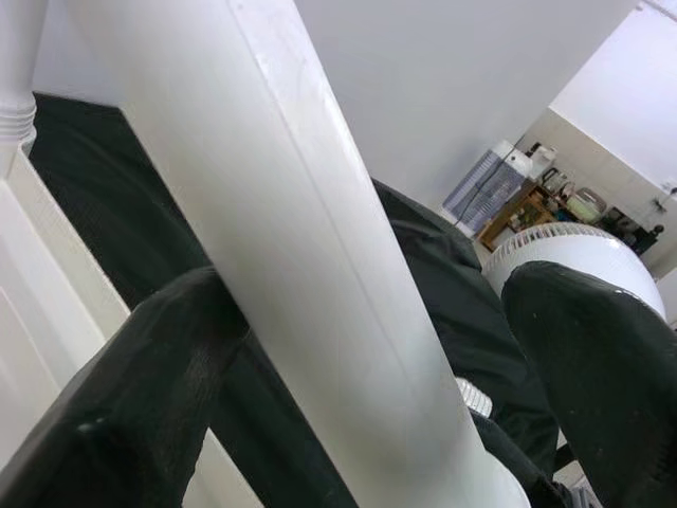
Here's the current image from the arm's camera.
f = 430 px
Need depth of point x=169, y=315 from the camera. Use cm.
7 centimeters

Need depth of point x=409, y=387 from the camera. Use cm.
8 centimeters

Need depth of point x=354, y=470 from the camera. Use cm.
9 centimeters

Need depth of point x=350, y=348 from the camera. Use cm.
8 centimeters

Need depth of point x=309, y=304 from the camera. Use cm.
7 centimeters

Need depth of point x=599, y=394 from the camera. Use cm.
7 centimeters

